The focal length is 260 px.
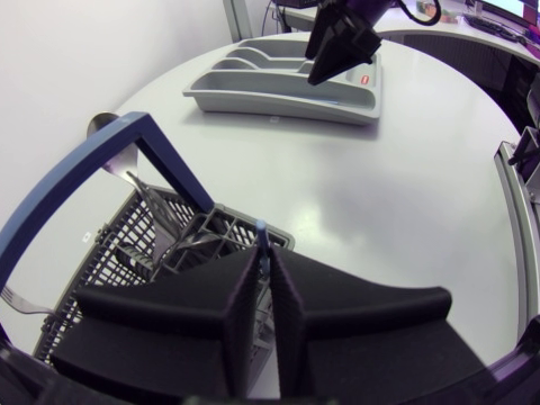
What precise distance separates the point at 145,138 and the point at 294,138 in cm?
30.0

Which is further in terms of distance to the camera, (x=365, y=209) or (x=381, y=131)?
(x=381, y=131)

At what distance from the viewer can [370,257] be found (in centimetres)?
25.8

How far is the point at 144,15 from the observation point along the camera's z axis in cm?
57.7

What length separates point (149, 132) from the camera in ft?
0.373

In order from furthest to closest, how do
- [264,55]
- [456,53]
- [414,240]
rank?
[456,53] → [264,55] → [414,240]

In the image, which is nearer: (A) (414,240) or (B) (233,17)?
(A) (414,240)

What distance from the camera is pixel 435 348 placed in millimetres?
34

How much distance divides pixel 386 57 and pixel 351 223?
0.506 metres

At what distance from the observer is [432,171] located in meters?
0.307

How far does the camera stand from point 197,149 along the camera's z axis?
1.351 feet

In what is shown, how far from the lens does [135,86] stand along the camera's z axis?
655mm

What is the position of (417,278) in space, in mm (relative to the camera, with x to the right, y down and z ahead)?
(158, 84, 232)

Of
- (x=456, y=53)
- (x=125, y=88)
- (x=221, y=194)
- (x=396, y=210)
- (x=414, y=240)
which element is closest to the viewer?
(x=414, y=240)

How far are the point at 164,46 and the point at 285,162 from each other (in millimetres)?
707

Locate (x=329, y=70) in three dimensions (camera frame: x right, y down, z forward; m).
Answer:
(0.065, -0.142, 0.244)

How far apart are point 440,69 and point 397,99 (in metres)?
0.245

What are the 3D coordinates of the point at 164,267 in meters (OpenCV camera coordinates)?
(-0.067, 0.043, 0.152)

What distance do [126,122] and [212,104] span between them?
14.99 inches

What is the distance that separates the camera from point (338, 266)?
0.852ft

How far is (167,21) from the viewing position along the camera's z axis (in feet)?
2.207

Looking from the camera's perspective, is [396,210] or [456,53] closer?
[396,210]

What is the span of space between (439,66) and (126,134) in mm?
711
